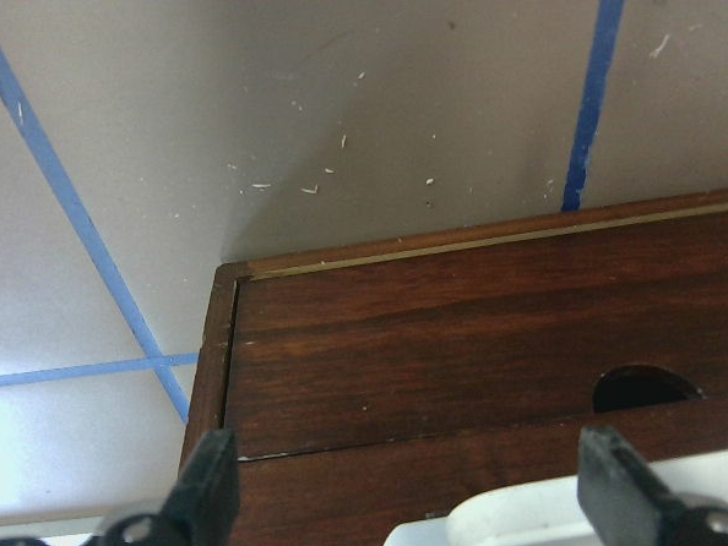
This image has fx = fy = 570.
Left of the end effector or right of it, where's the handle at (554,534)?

Easy: right.

